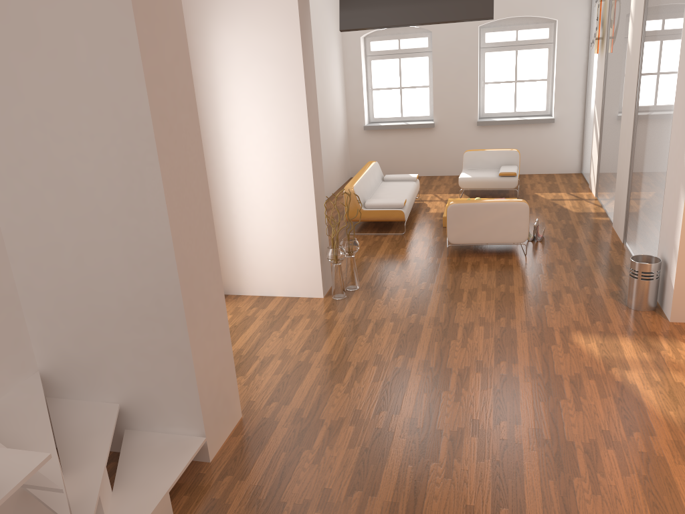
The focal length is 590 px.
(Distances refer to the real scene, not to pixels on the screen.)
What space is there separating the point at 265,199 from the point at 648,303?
366 centimetres

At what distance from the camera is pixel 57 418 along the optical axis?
3.63 m

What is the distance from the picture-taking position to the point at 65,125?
3161 millimetres

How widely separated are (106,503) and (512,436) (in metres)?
2.40

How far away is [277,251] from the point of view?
6.03 m

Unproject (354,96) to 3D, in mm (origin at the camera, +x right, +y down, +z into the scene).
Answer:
(234, -3046, 11233)

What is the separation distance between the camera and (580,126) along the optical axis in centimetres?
1045

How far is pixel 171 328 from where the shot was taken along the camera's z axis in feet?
11.3

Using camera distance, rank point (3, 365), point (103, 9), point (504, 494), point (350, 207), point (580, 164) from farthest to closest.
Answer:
point (580, 164)
point (350, 207)
point (3, 365)
point (504, 494)
point (103, 9)

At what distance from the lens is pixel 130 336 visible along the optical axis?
3.53m

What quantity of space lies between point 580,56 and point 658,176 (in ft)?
17.5

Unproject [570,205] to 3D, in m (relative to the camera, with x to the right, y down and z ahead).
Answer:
(3.35, -0.75, 8.72)

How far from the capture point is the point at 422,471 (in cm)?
350

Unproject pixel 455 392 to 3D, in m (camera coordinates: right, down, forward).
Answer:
(0.82, 0.97, 4.27)

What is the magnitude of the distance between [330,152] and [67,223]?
7.28m

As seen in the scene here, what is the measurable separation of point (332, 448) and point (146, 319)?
1403mm

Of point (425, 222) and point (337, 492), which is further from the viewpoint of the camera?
point (425, 222)

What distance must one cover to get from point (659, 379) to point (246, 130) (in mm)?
4072

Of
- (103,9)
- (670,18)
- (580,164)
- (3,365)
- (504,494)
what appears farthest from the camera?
(580,164)

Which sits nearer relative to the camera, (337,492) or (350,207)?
(337,492)

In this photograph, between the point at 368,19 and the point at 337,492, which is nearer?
the point at 337,492

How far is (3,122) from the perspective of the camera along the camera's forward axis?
3250 millimetres

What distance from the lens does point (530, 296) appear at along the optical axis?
5.77 metres
